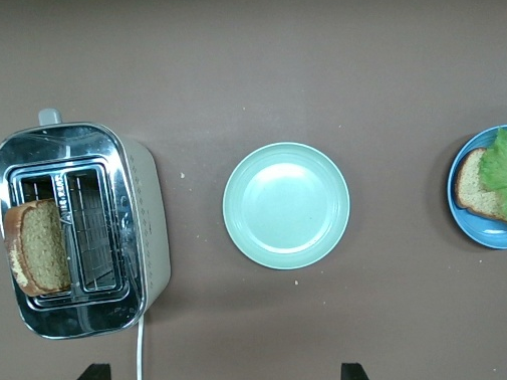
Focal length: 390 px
Q1. Is the 10 cm opening of the gripper too small for the slice at <35, 247>?
A1. No

Q2. what's the camera-frame offset from the toaster at <98, 175> to the slice at <35, 247> (left/right, up/down, forward/back)?
A2. Left: 6.2 cm, then down: 8.0 cm, then back: 1.8 cm

Q3. In camera depth, does carrying the toaster at <98, 175> to the blue plate at <493, 234> take it farther from the lens or closer to the lens?
A3. Farther

Q4. The toaster at <98, 175> doesn't move. Which way, right or left, does the blue plate at <493, 234> need to travel in the image to reach it?
A4. Left

Q5. As the frame is displayed, does the blue plate at <493, 234> sit down or up from the toaster at <98, 175>?
A5. Down

